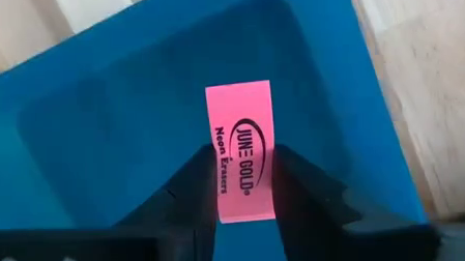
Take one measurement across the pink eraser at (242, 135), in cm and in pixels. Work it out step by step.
Actual size ≈ 4.3 cm
Edges: (237, 84), (251, 221)
Apparent size = √((251 − 237)² + (221 − 84)²) = 138 px
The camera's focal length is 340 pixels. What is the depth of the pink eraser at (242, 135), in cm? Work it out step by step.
Depth = focal length × actual size / apparent size = 340 × 4.3 / 138 = 10.6 cm
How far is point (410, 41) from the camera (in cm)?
14.4
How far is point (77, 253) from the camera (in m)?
0.04
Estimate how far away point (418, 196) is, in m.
0.16
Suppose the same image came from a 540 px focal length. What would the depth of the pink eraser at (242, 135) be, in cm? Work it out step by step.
Depth = focal length × actual size / apparent size = 540 × 4.3 / 138 = 16.8 cm
